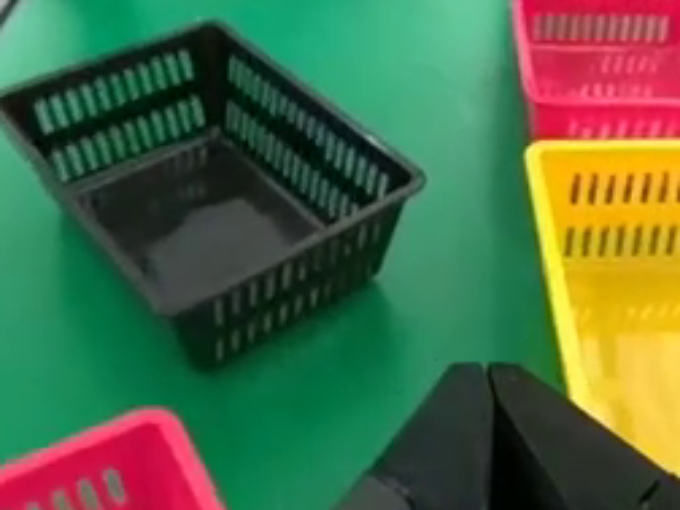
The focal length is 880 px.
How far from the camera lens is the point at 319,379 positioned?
12.47 inches

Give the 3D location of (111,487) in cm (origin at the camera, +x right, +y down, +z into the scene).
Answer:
(-6.2, 6.3, 24.4)

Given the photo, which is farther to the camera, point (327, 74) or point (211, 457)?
point (327, 74)

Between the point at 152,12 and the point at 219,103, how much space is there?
13.6 cm

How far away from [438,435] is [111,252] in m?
0.230

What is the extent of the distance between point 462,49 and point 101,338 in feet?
0.831

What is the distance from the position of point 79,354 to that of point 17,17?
0.894 ft

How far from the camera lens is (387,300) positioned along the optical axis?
34.2cm

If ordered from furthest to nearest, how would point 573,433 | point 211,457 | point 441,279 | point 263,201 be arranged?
point 263,201, point 441,279, point 211,457, point 573,433

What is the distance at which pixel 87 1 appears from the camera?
1.738ft

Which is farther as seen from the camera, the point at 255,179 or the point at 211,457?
the point at 255,179

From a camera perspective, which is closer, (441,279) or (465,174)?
(441,279)

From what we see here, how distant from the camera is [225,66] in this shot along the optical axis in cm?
40.1

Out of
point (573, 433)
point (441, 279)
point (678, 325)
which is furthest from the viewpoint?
point (441, 279)

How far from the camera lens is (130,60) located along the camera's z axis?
1.266 ft

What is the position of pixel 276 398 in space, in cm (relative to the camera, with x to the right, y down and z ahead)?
(-2.2, 5.0, 31.1)

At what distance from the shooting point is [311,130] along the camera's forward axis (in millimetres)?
362

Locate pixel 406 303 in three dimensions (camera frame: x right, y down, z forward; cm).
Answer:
(2.6, 1.9, 34.1)

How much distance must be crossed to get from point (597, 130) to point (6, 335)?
0.800ft

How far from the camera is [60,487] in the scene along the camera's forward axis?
0.773 feet

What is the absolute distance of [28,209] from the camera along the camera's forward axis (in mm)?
392

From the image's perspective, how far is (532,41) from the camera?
46.5cm

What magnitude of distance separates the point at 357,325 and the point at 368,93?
0.519 feet
